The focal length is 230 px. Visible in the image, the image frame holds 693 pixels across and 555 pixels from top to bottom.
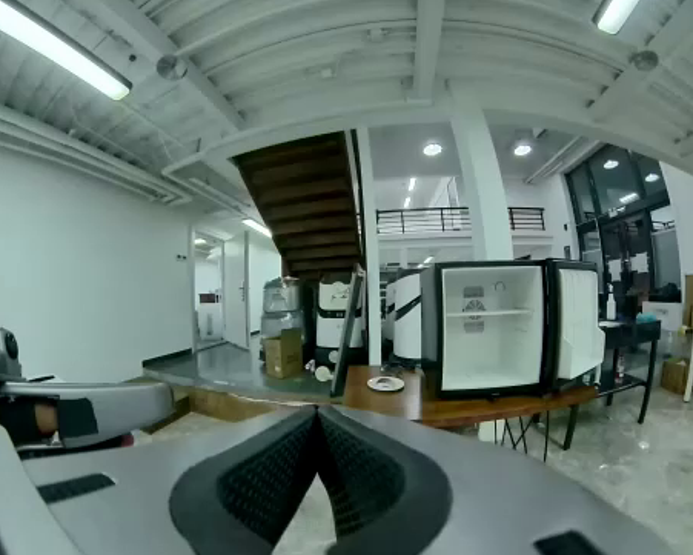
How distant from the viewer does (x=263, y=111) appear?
2554mm

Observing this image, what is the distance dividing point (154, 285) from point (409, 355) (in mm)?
4443

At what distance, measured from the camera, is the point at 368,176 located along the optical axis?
2.697 m

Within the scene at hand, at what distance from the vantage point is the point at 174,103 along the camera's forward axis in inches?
78.04

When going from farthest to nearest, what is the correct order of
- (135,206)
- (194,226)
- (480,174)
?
(194,226) > (135,206) > (480,174)

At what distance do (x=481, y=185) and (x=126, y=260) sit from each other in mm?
5096

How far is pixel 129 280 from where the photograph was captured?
2918mm

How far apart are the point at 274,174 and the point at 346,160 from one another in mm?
1177

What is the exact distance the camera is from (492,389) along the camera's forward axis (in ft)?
3.332

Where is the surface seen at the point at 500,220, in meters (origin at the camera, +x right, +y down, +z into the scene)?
(1.501, -0.560, 2.078)

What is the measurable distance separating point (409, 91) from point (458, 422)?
319.2cm

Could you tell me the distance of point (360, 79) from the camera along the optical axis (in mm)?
2278

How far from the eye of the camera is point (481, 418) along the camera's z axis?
0.859 metres

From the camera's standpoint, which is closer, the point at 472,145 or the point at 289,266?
the point at 472,145

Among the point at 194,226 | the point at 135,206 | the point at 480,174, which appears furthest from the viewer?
the point at 194,226

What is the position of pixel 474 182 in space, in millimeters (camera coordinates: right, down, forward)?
(1317, -974, 2198)

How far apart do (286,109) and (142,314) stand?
403.0 centimetres

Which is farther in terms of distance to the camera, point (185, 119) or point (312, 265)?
point (312, 265)

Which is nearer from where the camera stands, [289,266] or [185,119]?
[185,119]

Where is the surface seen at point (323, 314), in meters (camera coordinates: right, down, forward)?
(-0.352, 0.573, 3.537)

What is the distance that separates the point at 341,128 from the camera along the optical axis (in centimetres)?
270.4

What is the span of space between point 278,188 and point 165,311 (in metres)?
3.204

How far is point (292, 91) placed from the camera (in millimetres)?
2325
